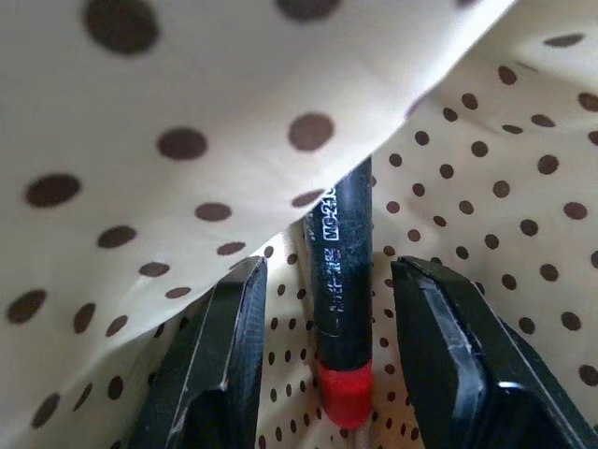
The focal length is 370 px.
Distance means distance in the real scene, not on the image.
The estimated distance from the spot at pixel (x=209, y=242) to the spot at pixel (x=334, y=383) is 73 mm.
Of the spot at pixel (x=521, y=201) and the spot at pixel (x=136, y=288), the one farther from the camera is the spot at pixel (x=521, y=201).
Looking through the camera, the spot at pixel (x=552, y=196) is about 84 mm away.
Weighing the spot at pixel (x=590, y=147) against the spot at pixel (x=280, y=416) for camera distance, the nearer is the spot at pixel (x=590, y=147).
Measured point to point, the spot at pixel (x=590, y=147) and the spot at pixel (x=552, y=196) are 12 mm apart.
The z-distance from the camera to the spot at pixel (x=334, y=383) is 116 mm.
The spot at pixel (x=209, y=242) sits 67 mm from the camera.
